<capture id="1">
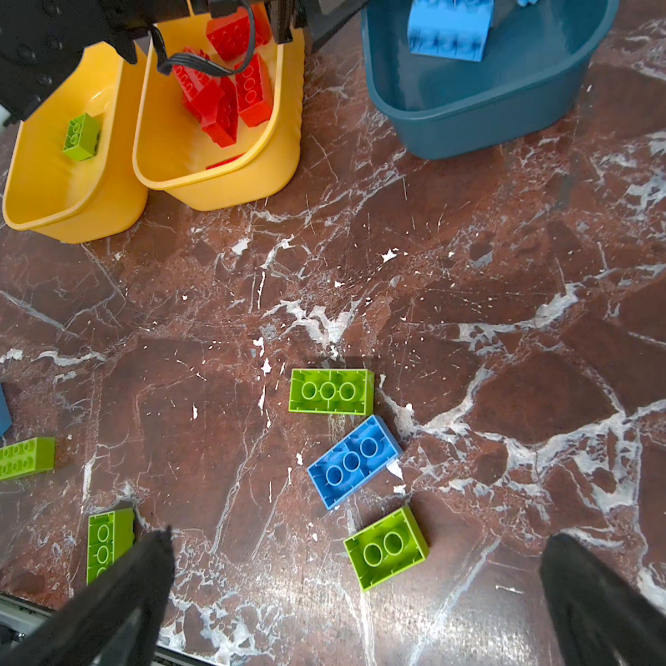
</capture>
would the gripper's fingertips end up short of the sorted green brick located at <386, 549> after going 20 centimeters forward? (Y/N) N.
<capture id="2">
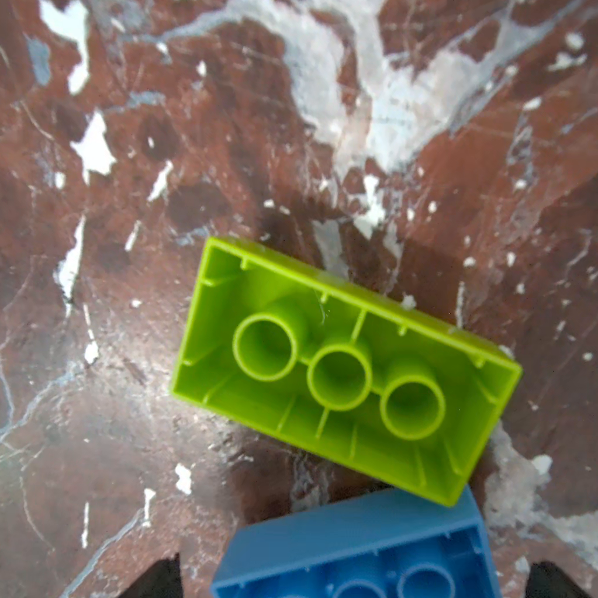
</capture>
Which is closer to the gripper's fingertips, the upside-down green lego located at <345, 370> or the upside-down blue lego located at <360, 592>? upside-down blue lego
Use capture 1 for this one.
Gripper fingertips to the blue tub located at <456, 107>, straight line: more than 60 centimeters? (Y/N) N.
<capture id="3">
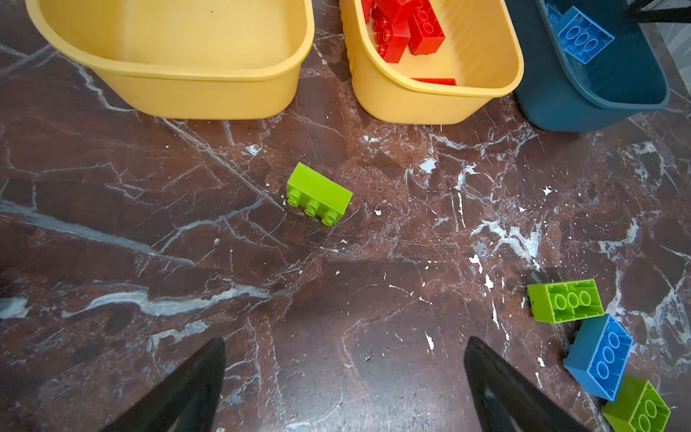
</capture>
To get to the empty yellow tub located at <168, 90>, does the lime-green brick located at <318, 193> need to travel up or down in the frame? up
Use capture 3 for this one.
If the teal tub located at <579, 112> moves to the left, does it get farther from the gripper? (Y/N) N.
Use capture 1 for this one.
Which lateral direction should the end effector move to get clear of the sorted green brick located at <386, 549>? left
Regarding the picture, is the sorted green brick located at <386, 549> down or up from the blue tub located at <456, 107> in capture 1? down
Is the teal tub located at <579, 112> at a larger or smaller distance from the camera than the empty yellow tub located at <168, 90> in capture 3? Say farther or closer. farther
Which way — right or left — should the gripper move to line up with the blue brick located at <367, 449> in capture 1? right
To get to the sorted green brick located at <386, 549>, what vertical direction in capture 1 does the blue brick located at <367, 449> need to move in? down
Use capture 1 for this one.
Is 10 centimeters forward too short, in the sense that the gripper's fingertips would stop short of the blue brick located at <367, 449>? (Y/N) Y.
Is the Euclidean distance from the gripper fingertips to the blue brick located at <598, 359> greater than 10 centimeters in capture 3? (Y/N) Y.
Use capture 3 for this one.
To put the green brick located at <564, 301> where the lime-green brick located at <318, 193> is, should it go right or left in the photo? left
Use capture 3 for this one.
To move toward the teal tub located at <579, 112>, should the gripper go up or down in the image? up
